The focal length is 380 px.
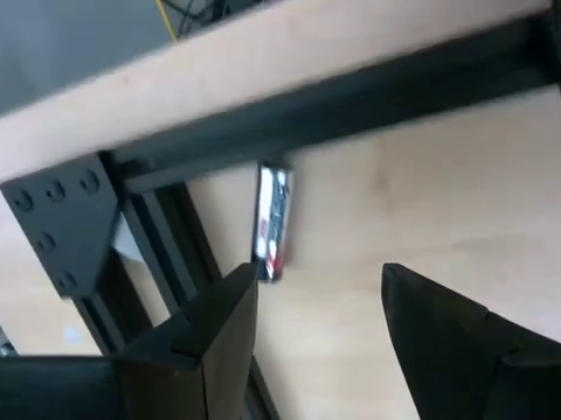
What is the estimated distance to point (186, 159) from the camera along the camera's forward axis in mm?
132

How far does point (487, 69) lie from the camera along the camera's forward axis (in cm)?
9.8

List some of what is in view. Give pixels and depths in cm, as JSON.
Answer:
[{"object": "lone battery", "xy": [272, 222], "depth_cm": 14.4}, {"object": "black frame rail", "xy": [353, 99], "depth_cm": 11.0}]

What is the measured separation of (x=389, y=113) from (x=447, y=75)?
0.018 metres

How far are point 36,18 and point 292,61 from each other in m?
1.025

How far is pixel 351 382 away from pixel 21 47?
3.692 feet

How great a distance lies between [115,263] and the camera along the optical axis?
0.176 metres

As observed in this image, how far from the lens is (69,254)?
0.157 metres

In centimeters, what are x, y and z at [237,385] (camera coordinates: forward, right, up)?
(8.2, -0.9, -3.8)

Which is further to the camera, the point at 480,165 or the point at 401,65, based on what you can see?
the point at 480,165

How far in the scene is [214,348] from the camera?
64 mm

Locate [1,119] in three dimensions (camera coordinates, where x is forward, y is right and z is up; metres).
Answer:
(0.164, -0.120, 0.039)

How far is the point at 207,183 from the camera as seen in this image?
15.7 centimetres

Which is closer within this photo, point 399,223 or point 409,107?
point 409,107

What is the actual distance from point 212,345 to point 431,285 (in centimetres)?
5.2

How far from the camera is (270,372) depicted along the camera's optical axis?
19.0 cm

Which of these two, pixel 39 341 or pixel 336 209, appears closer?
pixel 336 209

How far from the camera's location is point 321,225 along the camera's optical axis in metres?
0.149
